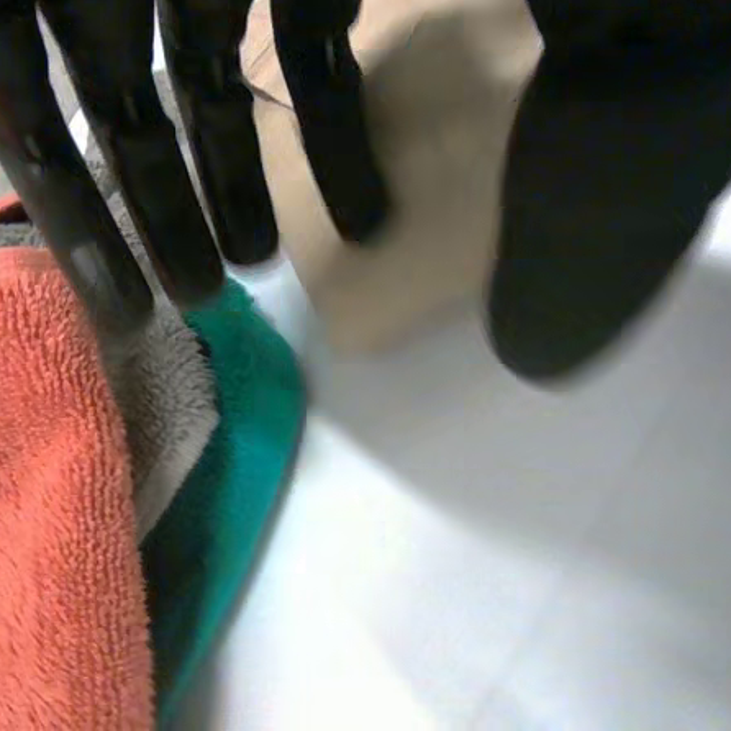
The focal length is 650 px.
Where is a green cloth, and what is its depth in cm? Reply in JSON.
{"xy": [199, 551], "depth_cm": 17.6}
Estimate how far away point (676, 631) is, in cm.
10.8
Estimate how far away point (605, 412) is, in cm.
13.1
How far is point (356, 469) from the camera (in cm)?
16.6
